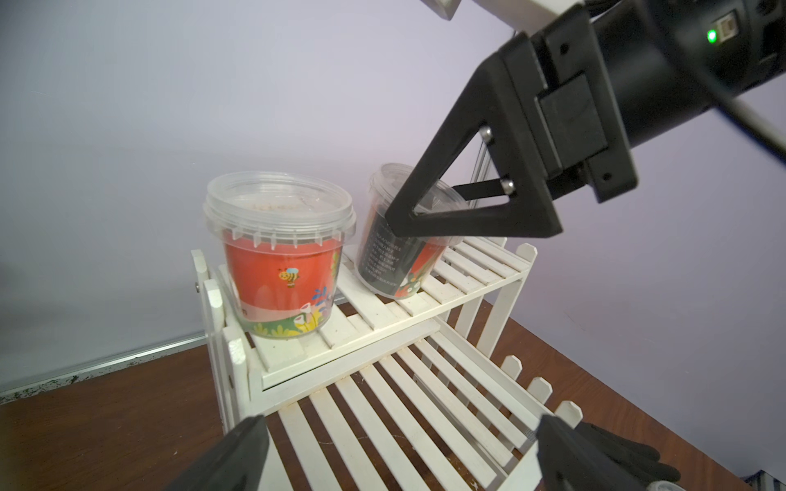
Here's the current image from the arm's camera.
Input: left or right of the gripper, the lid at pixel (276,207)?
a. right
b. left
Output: b.
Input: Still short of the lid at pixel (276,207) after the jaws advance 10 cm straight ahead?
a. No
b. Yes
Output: a.
